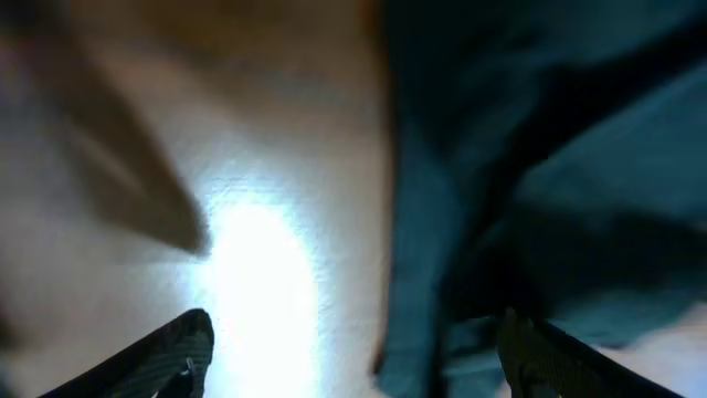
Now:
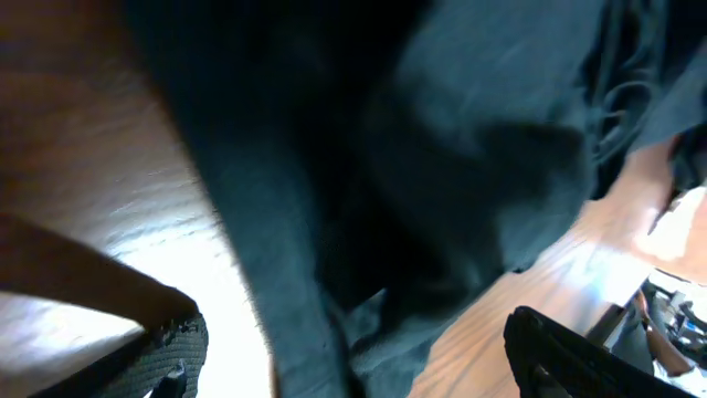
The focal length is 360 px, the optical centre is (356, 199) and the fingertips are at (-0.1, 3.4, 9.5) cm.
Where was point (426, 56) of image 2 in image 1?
[580, 154]
